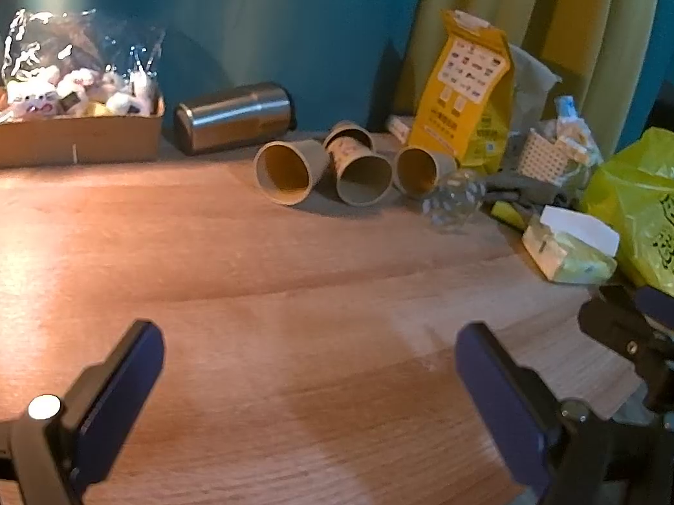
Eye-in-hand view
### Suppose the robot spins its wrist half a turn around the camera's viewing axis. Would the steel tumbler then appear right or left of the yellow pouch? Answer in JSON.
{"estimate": "right"}

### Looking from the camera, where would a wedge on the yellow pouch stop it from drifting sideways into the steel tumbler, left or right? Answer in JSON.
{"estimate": "left"}

